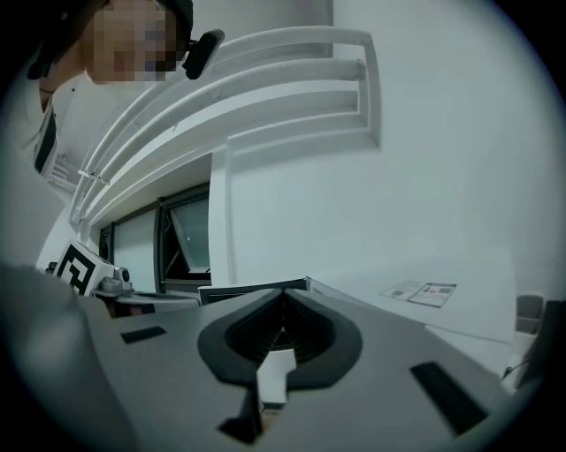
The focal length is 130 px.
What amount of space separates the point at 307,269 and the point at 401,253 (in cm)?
48.2

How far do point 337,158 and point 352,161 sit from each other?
8.6cm

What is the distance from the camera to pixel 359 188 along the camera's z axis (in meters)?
0.62

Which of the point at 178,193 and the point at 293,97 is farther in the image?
the point at 178,193

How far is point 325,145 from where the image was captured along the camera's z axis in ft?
2.31

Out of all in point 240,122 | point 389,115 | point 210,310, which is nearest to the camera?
point 210,310

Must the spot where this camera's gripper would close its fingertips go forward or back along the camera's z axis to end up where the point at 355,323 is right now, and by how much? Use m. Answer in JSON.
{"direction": "back", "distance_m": 0.052}

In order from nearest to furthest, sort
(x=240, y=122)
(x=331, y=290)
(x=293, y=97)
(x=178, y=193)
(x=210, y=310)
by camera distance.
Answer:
(x=210, y=310) < (x=331, y=290) < (x=293, y=97) < (x=240, y=122) < (x=178, y=193)

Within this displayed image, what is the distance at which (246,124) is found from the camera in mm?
787

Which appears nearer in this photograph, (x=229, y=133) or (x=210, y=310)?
(x=210, y=310)

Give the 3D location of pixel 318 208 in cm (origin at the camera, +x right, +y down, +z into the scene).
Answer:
(16.8, -6.7, 63.4)

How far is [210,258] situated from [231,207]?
285 mm

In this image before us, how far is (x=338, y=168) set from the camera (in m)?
0.66

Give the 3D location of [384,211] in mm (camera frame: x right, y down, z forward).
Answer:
(504, -56, 583)

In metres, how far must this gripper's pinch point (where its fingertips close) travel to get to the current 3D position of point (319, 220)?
0.55

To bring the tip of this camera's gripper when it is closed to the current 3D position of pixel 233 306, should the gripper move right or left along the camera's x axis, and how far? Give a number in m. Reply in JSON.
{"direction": "left", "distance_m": 0.024}

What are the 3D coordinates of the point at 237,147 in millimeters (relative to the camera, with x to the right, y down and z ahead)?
(-301, -486, 780)

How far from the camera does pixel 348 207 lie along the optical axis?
61.5 centimetres

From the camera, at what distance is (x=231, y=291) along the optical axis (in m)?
0.36

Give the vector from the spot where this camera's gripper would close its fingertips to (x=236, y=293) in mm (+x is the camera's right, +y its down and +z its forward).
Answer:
(-133, 157, 251)

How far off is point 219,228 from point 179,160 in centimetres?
65.8

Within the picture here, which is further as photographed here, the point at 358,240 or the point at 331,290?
the point at 358,240

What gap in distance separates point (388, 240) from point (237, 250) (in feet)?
2.45

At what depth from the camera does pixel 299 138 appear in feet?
2.42

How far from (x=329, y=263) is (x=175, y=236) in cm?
141.5

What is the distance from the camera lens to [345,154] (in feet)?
2.21

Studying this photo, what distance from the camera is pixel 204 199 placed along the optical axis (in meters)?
1.12
